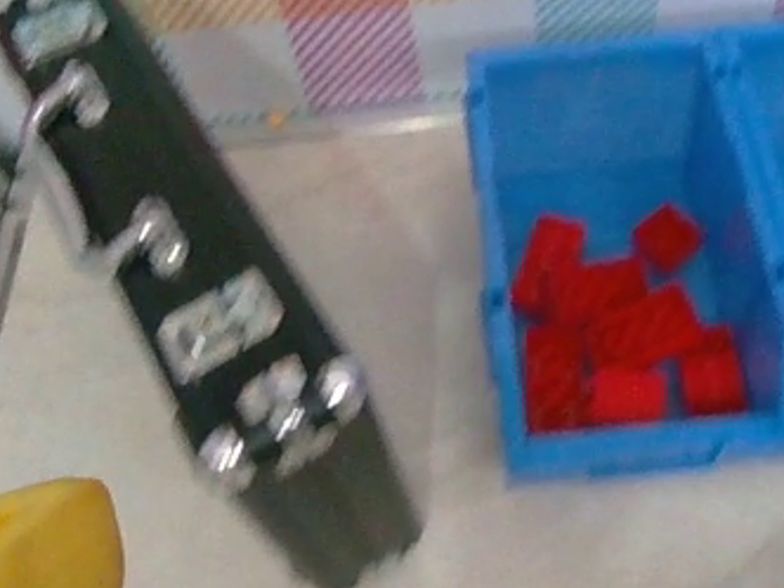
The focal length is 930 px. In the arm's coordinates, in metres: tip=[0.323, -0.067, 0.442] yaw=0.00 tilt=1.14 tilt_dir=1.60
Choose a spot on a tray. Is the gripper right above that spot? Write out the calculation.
Tray: pixel (643, 452)
Where the gripper would land: below the picture
Error right in the picture ≈ 0.065 m
Error up in the picture ≈ 0.156 m
Picture right, in the arm's axes = (cos(yaw), sin(yaw)) = (cos(0.00), sin(0.00)) = (1.000, 0.000)
Picture up, in the arm's axes = (-sin(yaw), cos(yaw)) = (0.000, 1.000)
Move = error right * picture right + error up * picture up = 0.065 * (1.000, 0.000) + 0.156 * (0.000, 1.000) = (0.065, 0.156) m
New position = tip + move = (0.323, -0.067) + (0.065, 0.156) = (0.388, 0.089) m
Distance to move = sqrt(0.065^2 + 0.156^2) = 0.169 m
Lined up (within 0.02 m)? 0.169 >= 0.02, so no
